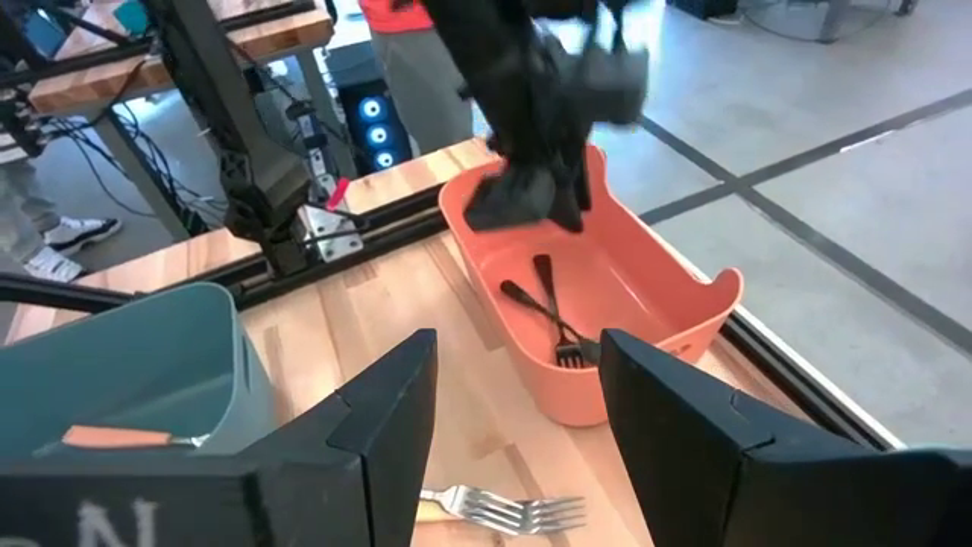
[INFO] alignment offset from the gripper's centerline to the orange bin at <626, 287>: right: 0.142 m, down: 0.148 m
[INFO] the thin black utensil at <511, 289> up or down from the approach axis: down
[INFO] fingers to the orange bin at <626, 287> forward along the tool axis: 0.393 m
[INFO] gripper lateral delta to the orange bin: right: 0.142 m
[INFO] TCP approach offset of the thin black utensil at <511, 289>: 0.408 m
